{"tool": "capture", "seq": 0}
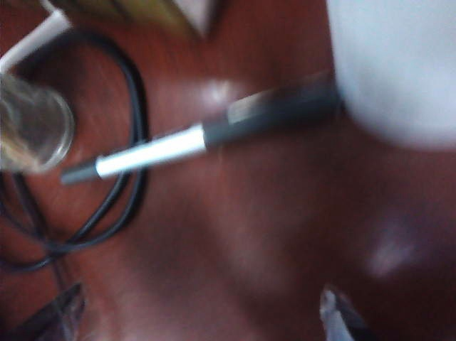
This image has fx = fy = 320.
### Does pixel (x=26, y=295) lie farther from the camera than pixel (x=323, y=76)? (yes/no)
Yes

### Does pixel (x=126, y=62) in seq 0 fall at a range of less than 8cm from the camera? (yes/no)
No

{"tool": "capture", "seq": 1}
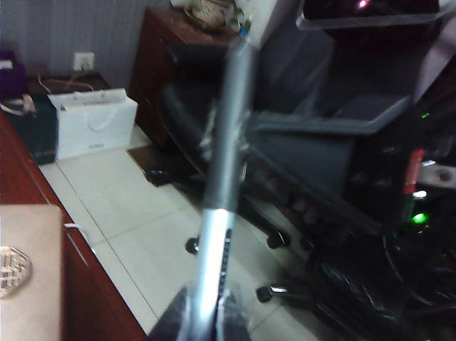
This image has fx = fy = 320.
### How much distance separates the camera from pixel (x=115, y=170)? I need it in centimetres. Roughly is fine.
153cm

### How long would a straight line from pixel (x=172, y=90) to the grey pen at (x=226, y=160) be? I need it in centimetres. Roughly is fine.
122cm

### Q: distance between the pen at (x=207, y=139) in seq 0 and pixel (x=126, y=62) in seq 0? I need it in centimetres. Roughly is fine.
6cm

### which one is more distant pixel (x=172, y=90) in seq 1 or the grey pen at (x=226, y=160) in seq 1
Pixel (x=172, y=90) in seq 1

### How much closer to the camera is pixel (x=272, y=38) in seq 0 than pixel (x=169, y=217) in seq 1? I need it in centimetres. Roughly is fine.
131cm

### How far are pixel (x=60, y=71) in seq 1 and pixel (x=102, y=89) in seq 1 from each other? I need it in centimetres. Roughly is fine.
18cm

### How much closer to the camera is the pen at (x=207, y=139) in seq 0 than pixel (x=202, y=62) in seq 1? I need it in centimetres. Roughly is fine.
114cm

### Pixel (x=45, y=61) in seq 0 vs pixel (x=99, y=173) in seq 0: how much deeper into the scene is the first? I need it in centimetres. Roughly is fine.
3cm

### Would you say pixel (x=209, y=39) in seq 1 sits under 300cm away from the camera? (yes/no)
Yes

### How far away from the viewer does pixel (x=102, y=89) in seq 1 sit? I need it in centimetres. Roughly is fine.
152cm

